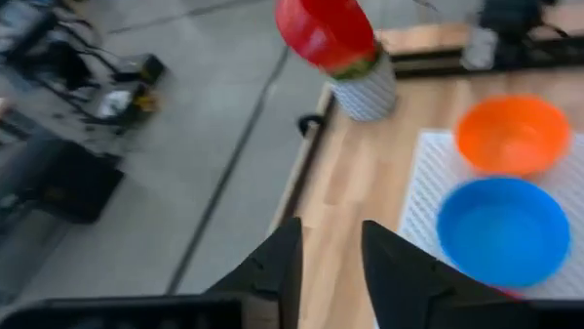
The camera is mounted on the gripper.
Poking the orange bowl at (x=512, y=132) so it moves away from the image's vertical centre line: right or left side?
left
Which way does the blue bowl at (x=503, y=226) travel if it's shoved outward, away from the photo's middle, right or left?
right
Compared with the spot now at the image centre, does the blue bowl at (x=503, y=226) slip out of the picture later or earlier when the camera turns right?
later
